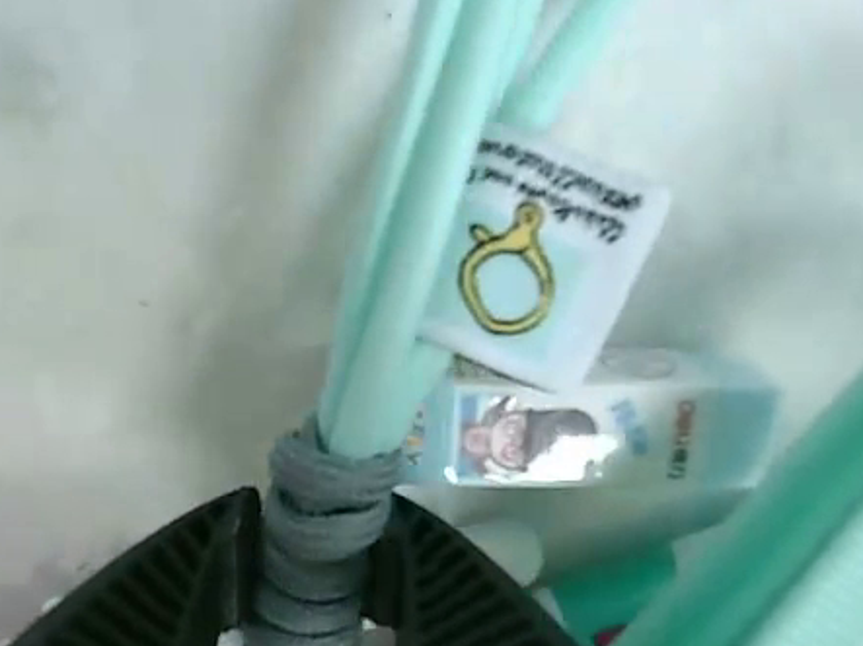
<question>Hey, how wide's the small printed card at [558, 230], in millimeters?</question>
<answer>Around 23 mm</answer>
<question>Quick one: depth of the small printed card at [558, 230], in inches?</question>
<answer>Around 4.4 in</answer>
